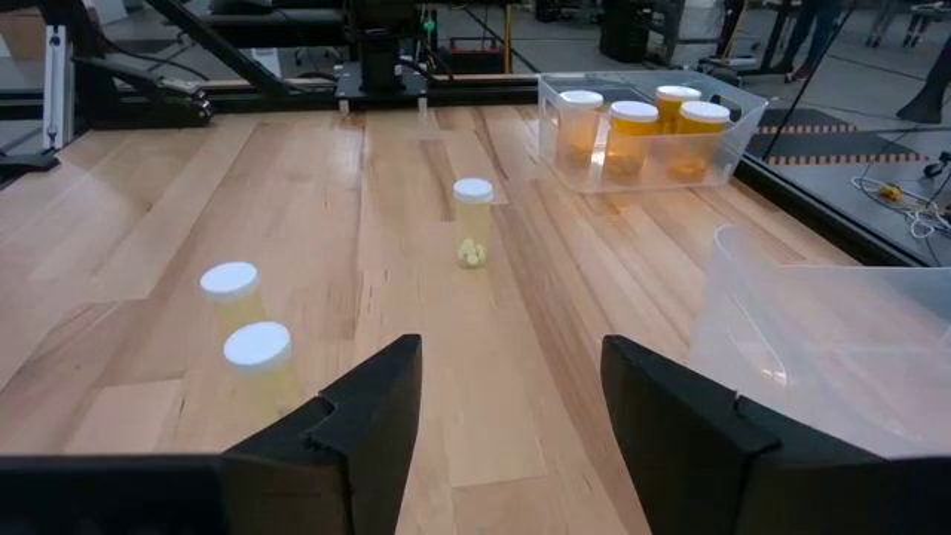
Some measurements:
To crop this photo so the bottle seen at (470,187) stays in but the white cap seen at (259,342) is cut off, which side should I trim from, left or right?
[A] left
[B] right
[A]
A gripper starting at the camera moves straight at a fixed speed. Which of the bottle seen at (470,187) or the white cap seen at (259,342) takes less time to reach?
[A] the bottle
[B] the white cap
[B]
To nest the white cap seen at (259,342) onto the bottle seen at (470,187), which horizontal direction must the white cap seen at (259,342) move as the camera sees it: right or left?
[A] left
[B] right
[B]
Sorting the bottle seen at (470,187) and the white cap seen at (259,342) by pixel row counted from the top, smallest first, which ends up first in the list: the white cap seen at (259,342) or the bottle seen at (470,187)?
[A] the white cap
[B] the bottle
[B]
